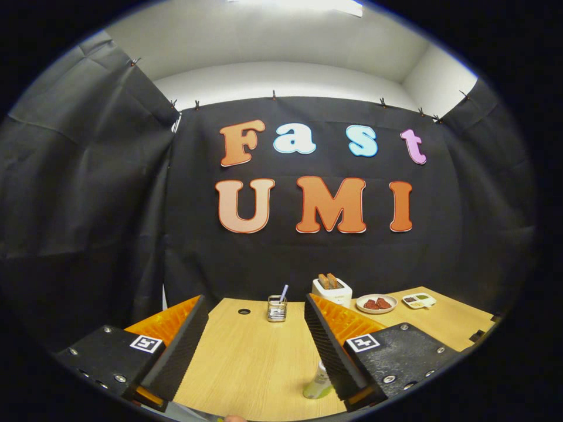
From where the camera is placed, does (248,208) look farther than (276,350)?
Yes

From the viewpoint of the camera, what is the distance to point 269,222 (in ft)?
3.02

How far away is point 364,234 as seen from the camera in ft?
3.00

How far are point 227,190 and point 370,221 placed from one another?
763 mm

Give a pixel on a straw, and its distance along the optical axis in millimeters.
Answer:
(283, 293), 715 millimeters

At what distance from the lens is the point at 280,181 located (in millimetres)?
956

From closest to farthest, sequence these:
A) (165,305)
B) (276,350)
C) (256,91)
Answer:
(276,350) < (165,305) < (256,91)

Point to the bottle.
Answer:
(317, 384)

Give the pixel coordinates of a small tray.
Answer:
[419, 300]

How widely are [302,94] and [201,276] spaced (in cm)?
154.9

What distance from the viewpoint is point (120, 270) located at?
1.842 feet

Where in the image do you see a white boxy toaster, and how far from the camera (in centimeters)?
(332, 295), 59.3 centimeters

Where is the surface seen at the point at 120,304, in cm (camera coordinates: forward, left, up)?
(50.1, 67.1, -45.8)

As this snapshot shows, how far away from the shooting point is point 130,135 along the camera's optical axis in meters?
0.62

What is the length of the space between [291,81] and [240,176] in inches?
42.77

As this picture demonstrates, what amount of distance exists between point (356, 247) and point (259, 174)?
25.68 inches

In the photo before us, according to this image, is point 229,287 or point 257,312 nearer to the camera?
point 257,312

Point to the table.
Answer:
(247,363)

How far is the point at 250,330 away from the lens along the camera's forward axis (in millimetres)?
543

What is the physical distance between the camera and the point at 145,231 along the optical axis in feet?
2.58

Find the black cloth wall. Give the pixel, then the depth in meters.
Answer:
(112, 205), 0.553 meters

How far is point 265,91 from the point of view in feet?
3.90

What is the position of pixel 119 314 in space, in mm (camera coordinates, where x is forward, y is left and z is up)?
(471, 672, -507)
